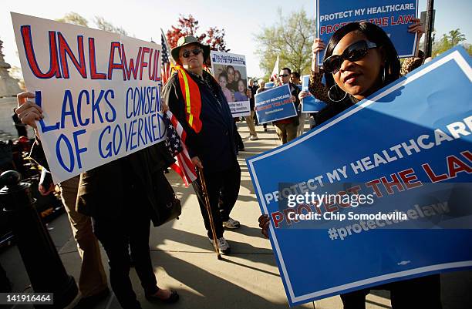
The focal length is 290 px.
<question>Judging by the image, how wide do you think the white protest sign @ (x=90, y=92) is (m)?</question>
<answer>~0.65 metres</answer>
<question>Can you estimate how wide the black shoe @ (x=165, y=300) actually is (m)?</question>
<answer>~0.09 metres</answer>
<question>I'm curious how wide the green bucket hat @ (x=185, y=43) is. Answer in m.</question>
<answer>~0.28 metres</answer>
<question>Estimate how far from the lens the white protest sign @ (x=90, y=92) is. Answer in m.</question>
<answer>~1.27 metres</answer>
